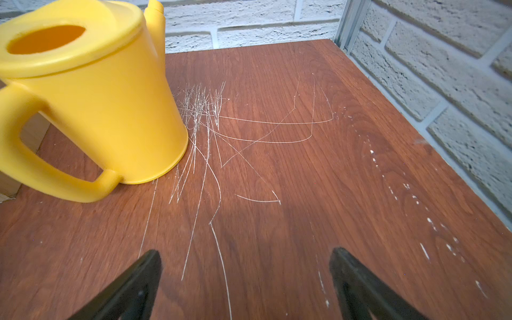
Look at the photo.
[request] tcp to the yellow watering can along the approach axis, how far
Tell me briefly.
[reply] About 5.2 cm.
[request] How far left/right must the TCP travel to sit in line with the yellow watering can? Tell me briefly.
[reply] 9.4 cm left, more or less.
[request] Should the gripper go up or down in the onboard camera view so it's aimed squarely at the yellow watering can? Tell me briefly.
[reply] Up, as the camera sees it.
